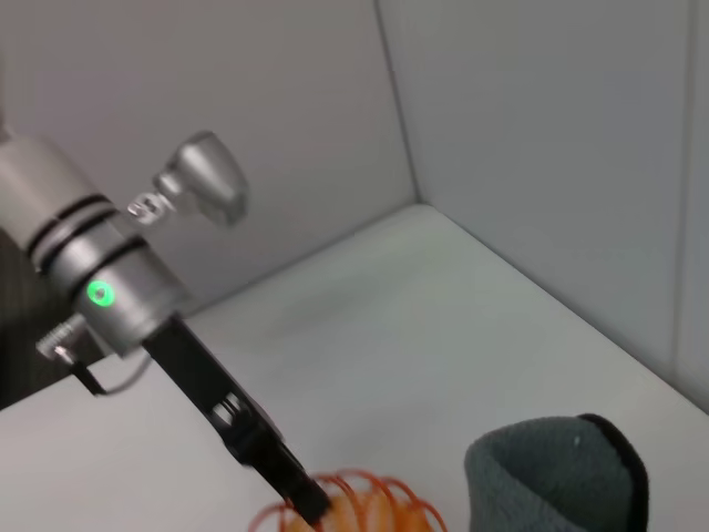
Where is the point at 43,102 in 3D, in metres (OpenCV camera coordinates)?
(-0.236, -0.127, 0.560)

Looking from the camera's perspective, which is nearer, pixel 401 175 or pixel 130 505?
pixel 130 505

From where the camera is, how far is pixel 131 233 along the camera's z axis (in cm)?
34.5

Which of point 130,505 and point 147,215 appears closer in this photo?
point 147,215

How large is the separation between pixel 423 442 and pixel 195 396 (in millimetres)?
226

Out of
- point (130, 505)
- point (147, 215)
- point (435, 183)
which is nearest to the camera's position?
point (147, 215)

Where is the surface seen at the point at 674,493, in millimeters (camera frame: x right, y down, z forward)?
(216, 150, 444)

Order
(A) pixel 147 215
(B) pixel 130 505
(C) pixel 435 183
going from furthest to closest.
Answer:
(C) pixel 435 183
(B) pixel 130 505
(A) pixel 147 215

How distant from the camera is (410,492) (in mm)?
474

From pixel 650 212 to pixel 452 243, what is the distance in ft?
0.737

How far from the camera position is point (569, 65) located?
1.450ft

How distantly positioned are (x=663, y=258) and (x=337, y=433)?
0.853 ft

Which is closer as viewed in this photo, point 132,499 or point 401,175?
point 132,499

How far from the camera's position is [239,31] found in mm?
599

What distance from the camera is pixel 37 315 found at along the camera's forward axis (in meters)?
1.652

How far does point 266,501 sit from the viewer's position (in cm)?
50.4

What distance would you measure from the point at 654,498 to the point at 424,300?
237 millimetres

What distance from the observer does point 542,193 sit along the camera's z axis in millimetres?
550

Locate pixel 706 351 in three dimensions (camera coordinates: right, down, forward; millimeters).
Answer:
(248, 62, 465)

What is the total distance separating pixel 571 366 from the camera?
1.739 feet

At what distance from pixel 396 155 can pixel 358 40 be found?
141 millimetres

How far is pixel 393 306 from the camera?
615 millimetres

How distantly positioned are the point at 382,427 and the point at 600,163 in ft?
0.801
